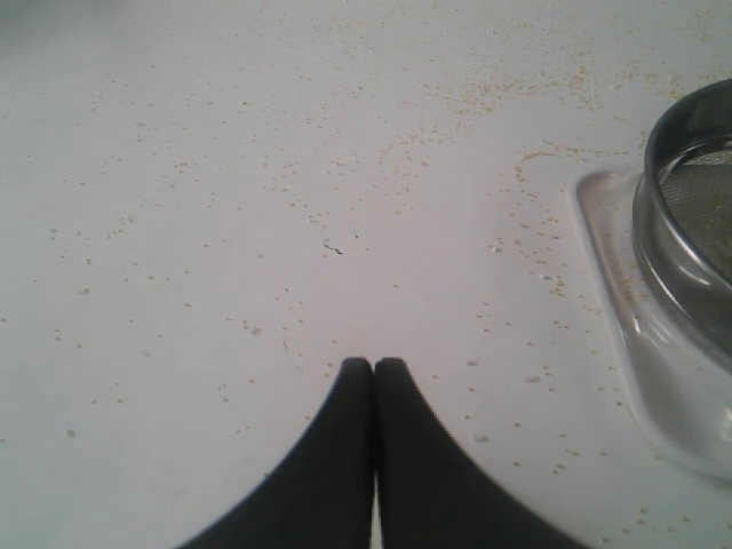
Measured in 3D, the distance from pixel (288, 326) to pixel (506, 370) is 4.2 in.
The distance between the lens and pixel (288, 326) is 11.2 in.
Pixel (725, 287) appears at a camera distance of 8.8 in.
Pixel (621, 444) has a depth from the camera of 9.3 in.
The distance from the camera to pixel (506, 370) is 10.3 in.
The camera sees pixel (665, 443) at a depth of 9.1 in.
